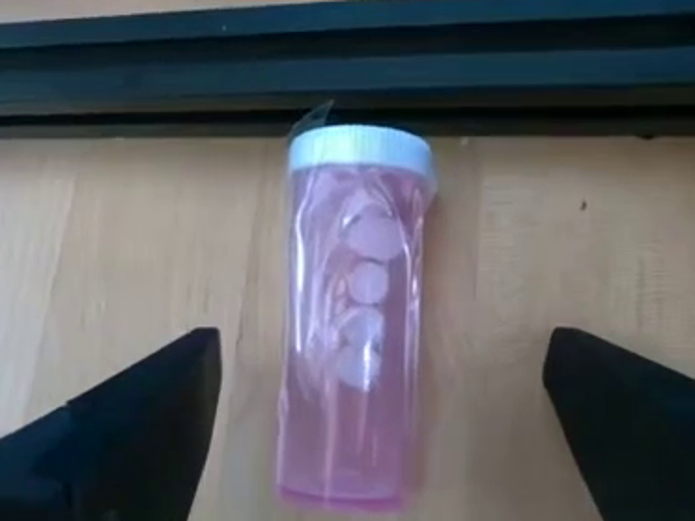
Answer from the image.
How much does the pink bottle measure along its longest side? roughly 6.6 cm
I need the width of the pink bottle. roughly 2.4 cm
Measure the straight-line distance from the pink bottle at (363, 174) to the white cap at (342, 144). roughly 0.6 cm
